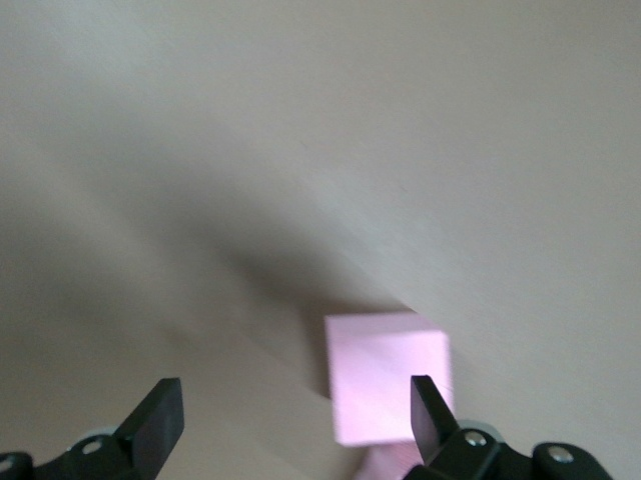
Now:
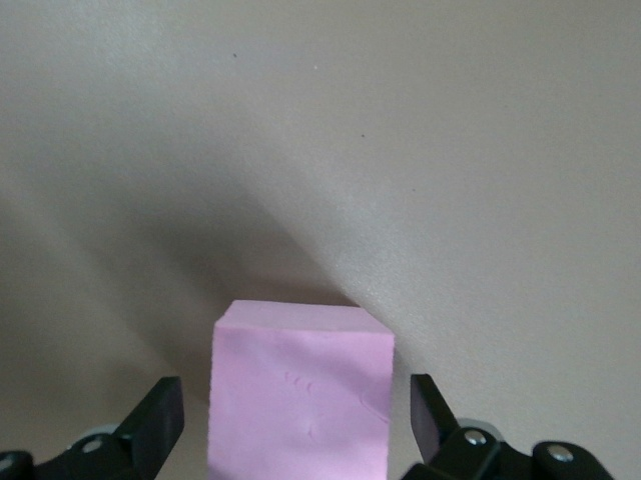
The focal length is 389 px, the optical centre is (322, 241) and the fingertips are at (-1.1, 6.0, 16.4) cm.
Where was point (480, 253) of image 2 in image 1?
[500, 262]
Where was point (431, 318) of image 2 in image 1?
[469, 314]
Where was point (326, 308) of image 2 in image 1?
[393, 316]
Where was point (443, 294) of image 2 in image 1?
[475, 296]
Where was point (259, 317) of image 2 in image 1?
[354, 328]
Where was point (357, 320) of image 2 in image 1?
[416, 323]
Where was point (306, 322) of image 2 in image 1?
[384, 328]
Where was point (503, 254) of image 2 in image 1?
[518, 262]
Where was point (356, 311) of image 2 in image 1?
[414, 316]
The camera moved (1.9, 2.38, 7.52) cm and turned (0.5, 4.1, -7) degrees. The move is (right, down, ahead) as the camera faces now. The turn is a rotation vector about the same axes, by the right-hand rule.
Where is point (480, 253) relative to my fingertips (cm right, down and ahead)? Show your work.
In image 1: (500, 262)
Lens distortion: small
With the camera's turn undone = (500, 262) rotated by (-0.5, -4.1, 7) degrees = (464, 284)
Disparity in y = 284 - 253 = 31 px
Pixels from centre = 284 - 241 = 43 px
Depth = (focal length × move down - pixels from centre × move ahead) / disparity = (389 × 2.38 - 43 × 7.52) / 31 = (925.82 - 323.36) / 31 = 602.46 / 31 = 19.4 cm
Right of the camera = (x - centre x) × depth / focal length = (480 - 322) × 19.4 / 389 = 7.9 cm
Down from the camera = (y - centre y) × depth / focal length = (253 - 241) × 19.4 / 389 = 0.6 cm
Offset = (right, down, depth) - fingertips = (7.9, 0.6, 19.4) - (-1.1, 6.0, 16.4) = (9.0, -5.4, 3.0) cm
Would the fingertips close on that exact spot? no
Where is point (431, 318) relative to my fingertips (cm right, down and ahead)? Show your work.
In image 1: (469, 314)
Lens distortion: small
With the camera's turn undone = (469, 314) rotated by (-0.5, -4.1, 7) degrees = (428, 331)
Disparity in y = 331 - 318 = 13 px
Pixels from centre = 331 - 241 = 90 px
Depth = (focal length × move down - pixels from centre × move ahead) / disparity = (389 × 2.38 - 90 × 7.52) / 13 = (925.82 - 676.8) / 13 = 249.02 / 13 = 19.2 cm
Right of the camera = (x - centre x) × depth / focal length = (431 - 322) × 19.2 / 389 = 5.4 cm
Down from the camera = (y - centre y) × depth / focal length = (318 - 241) × 19.2 / 389 = 3.8 cm
Offset = (right, down, depth) - fingertips = (5.4, 3.8, 19.2) - (-1.1, 6.0, 16.4) = (6.5, -2.2, 2.8) cm
Would the fingertips close on that exact spot? no
